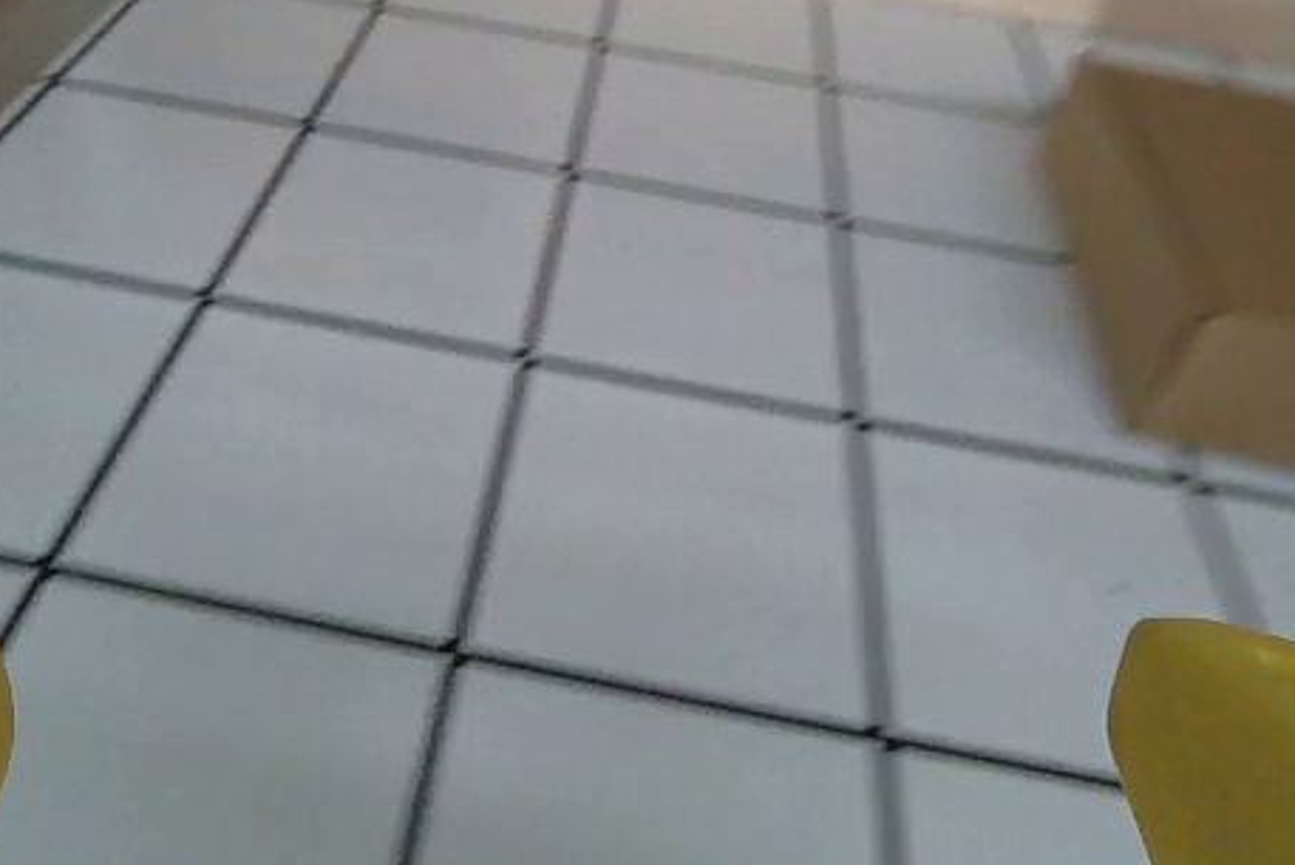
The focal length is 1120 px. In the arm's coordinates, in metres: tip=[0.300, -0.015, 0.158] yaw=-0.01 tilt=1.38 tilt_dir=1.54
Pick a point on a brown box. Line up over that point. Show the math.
Brown box: at (1262, 239)
Where the gripper would land: below the picture
Gap right in the picture ≈ 0.225 m
Gap up in the picture ≈ 0.216 m
Picture right, in the arm's axes = (cos(yaw), sin(yaw)) = (cos(-0.01), sin(-0.01)) = (1.000, -0.010)
Picture up, in the arm's axes = (-sin(yaw), cos(yaw)) = (0.010, 1.000)
Move = gap right × picture right + gap up × picture up = 0.225 × (1.000, -0.010) + 0.216 × (0.010, 1.000) = (0.227, 0.214) m
Target = tip + move = (0.300, -0.015) + (0.227, 0.214) = (0.527, 0.199) m
Distance to move = √(0.227² + 0.214²) = 0.312 m
Already lined up (within 0.02 m)? 0.312 ≥ 0.02, so no
